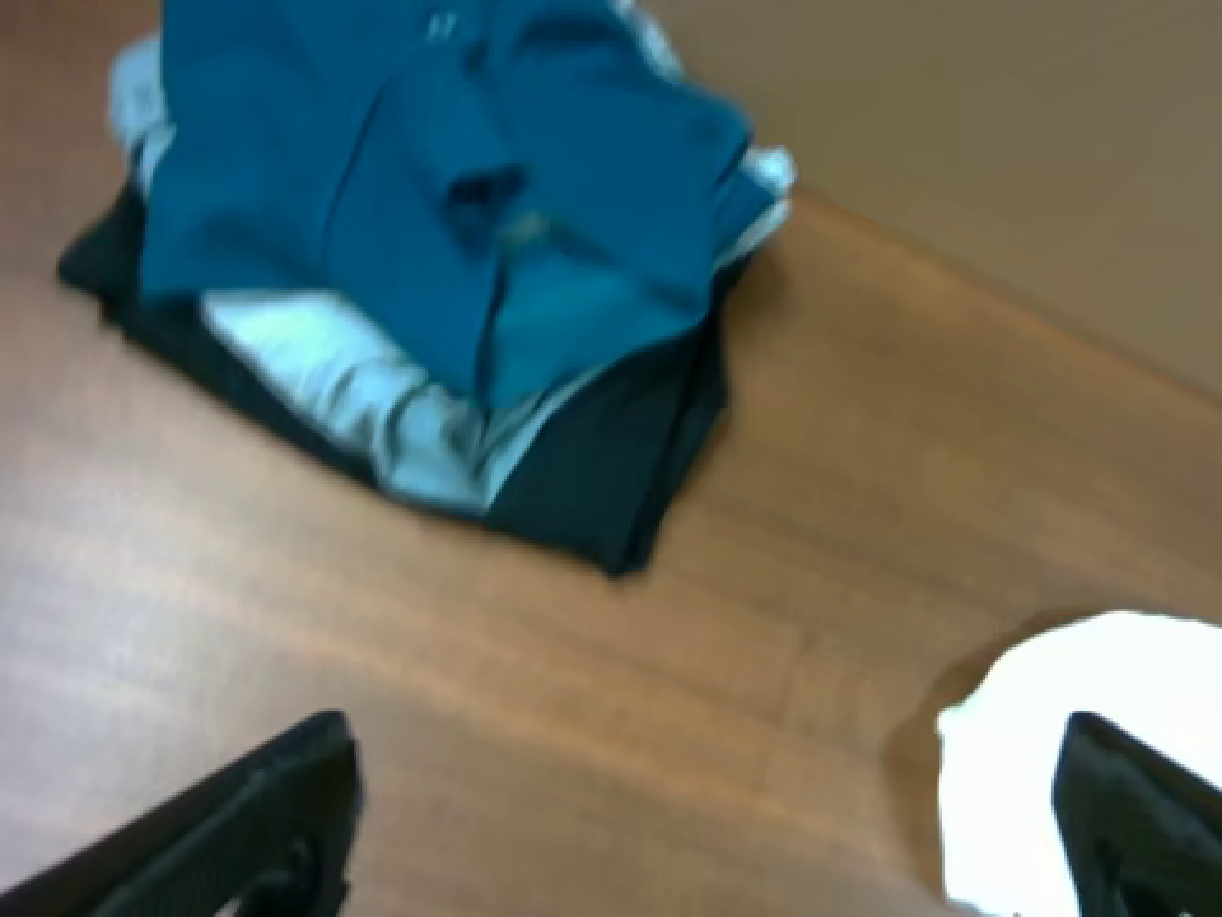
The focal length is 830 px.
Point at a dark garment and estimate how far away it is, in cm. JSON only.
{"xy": [398, 123], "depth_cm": 34.5}
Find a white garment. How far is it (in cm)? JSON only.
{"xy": [1185, 678], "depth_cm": 44.9}
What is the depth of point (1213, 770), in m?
0.432
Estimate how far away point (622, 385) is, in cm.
40.2
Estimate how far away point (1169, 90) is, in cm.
41.9
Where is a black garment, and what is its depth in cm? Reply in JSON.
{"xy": [602, 469], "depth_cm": 38.8}
